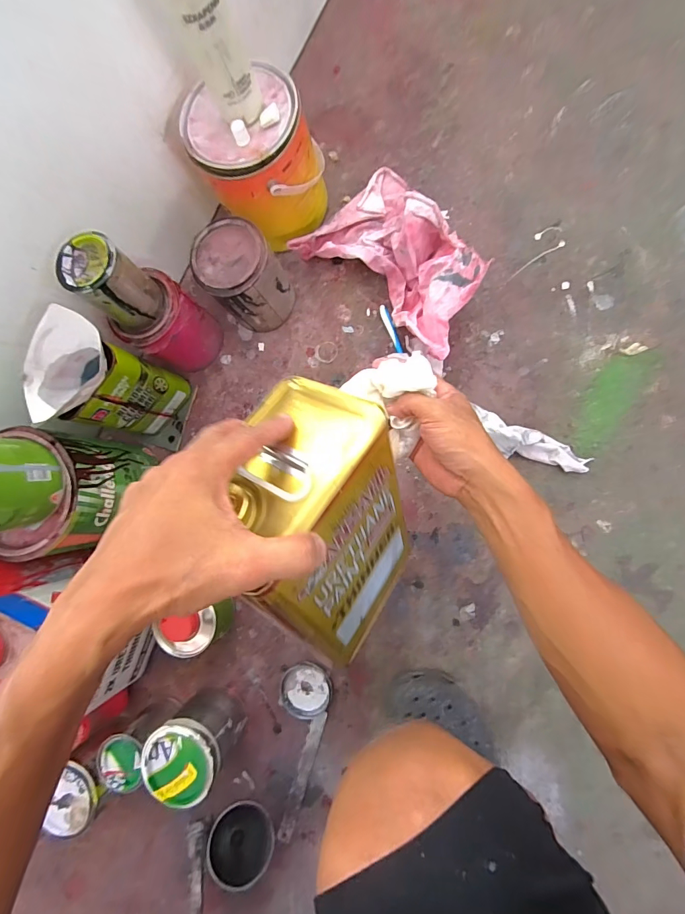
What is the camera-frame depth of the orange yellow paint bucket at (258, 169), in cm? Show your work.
Opposite edges: (206, 88), (272, 249)
Actual size across the view ≈ 25.3 cm
Apparent size = √((272 − 206)² + (249 − 88)²) = 174 px
Focal length ≈ 400 px
Depth = focal length × actual size ÷ apparent size = 400 × 25.3 ÷ 174 = 58.2 cm
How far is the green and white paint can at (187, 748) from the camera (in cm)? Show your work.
Opposite edges: (223, 689), (162, 805)
Actual size across the view ≈ 18.9 cm
Apparent size = √((223 − 162)² + (805 − 689)²) = 131 px
Depth = focal length × actual size ÷ apparent size = 400 × 18.9 ÷ 131 = 57.7 cm
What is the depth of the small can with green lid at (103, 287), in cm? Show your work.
Opposite edges: (62, 244), (161, 319)
Actual size across the view ≈ 15.7 cm
Apparent size = √((161 − 62)² + (319 − 244)²) = 124 px
Depth = focal length × actual size ÷ apparent size = 400 × 15.7 ÷ 124 = 50.6 cm
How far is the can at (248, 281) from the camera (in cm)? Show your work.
Opposite edges: (201, 231), (288, 318)
Actual size across the view ≈ 18.4 cm
Apparent size = √((288 − 201)² + (318 − 231)²) = 123 px
Depth = focal length × actual size ÷ apparent size = 400 × 18.4 ÷ 123 = 59.8 cm
